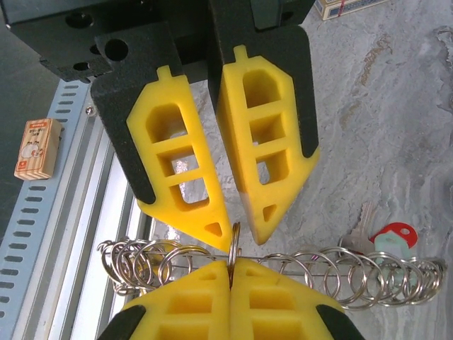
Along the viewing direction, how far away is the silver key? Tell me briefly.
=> 8.5 inches, roughly.
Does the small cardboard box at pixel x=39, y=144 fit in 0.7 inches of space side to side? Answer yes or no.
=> No.
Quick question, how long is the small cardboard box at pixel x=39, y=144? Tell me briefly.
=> around 2.4 inches
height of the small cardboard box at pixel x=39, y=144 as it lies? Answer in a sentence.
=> Its top is 0.7 inches up.
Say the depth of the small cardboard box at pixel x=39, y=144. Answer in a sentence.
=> The depth is 10.4 inches.
